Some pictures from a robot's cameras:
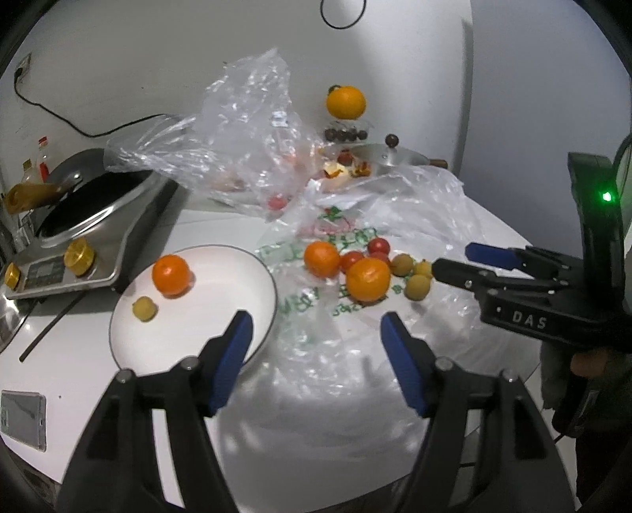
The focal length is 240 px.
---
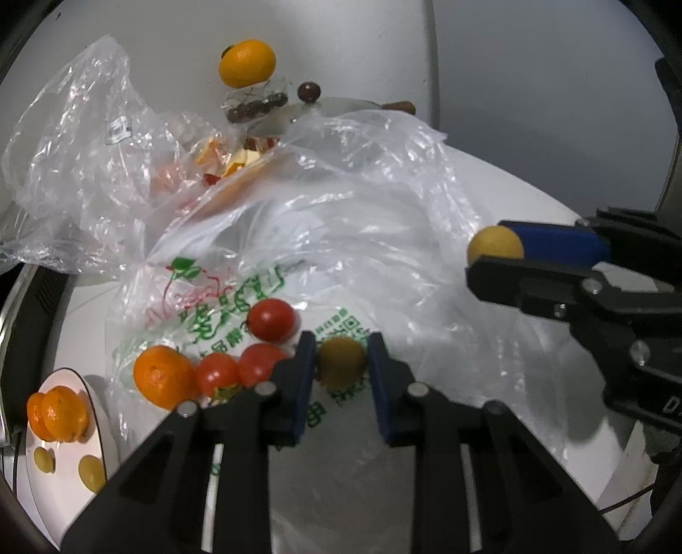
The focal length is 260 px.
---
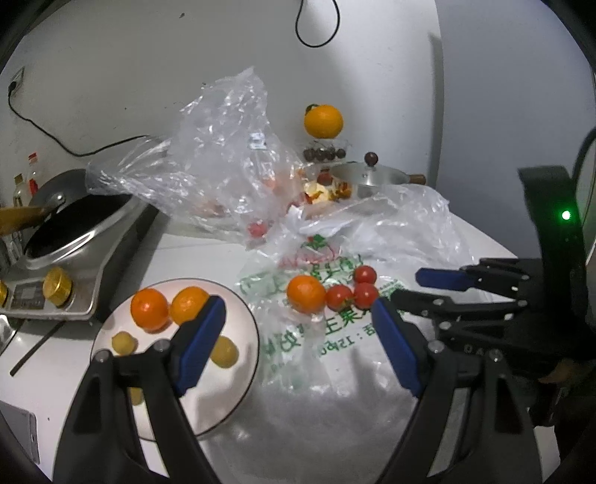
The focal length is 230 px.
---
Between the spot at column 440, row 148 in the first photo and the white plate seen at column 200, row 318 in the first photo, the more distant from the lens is the spot at column 440, row 148 in the first photo.
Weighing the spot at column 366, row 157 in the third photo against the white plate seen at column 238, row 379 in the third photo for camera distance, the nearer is the white plate seen at column 238, row 379 in the third photo.
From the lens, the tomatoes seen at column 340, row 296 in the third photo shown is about 22.2 cm away.
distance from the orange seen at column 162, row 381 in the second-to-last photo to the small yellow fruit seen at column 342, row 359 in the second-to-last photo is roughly 9.6 cm
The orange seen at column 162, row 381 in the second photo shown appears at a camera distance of 10.6 cm.
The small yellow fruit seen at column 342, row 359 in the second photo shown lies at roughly 11.4 cm from the camera.
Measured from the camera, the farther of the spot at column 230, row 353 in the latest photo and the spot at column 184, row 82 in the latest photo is the spot at column 184, row 82 in the latest photo.
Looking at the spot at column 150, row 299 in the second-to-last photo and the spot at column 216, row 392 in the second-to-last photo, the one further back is the spot at column 150, row 299 in the second-to-last photo.
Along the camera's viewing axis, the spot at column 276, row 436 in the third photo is 12.1 cm out.
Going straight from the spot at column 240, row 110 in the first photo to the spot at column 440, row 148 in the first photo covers 79.2 cm.
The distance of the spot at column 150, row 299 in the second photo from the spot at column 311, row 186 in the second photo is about 13.6 cm.
